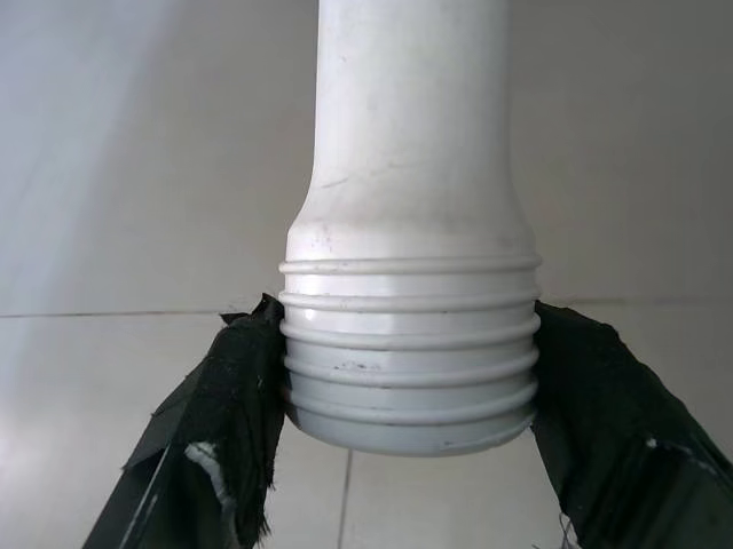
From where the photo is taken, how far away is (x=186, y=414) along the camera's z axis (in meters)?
0.065

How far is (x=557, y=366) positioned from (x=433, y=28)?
0.059m

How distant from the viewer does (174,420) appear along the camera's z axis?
6.4cm

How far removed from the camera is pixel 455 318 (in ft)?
0.231

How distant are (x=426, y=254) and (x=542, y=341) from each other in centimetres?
2.9

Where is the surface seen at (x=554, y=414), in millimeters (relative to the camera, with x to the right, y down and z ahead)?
(31, 24, 78)

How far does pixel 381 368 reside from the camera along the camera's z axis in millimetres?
71

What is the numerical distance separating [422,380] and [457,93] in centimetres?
4.6

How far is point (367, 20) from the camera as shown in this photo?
76 millimetres

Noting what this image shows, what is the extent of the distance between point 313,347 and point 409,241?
24mm

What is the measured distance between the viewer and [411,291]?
71 mm

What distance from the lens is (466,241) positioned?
7.2cm

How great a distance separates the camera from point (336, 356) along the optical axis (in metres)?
0.075

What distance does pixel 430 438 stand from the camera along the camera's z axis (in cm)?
7.2

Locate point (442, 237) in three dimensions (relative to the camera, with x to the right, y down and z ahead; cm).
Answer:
(1.1, -0.6, 7.2)

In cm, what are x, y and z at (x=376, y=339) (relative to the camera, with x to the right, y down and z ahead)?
(0.1, 1.0, 7.1)

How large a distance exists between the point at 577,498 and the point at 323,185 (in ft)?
0.211
